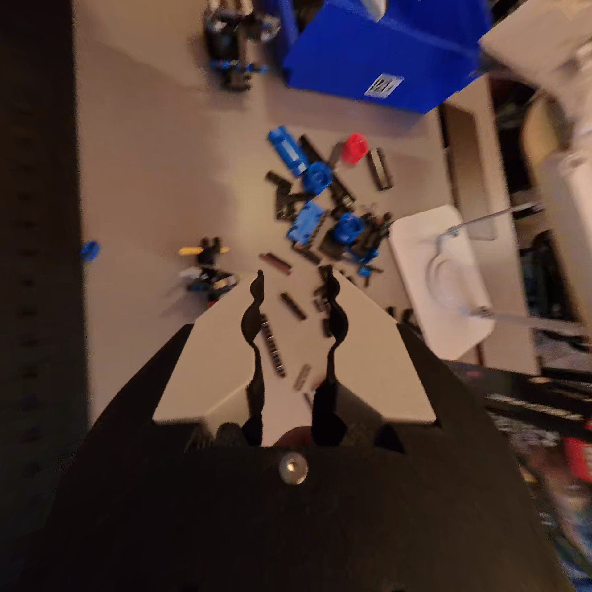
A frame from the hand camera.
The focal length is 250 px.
The estimated depth of the spot at <555, 355> from the camera is 1.790m.
The depth of the spot at <539, 323> is 0.299m.
The camera is separated from the spot at <425, 326> by 0.358m.
From the viewpoint of this photo, the spot at <423, 104> is 0.392m away.
The distance from the camera to the spot at <280, 373> comes out to 0.261m.
The range from the camera to the spot at <313, 185> is 0.290m.
The range from the camera to the spot at <385, 73> is 0.314m.
The real-world distance between the spot at <385, 73> and the spot at <539, 323> is approximately 0.363m.
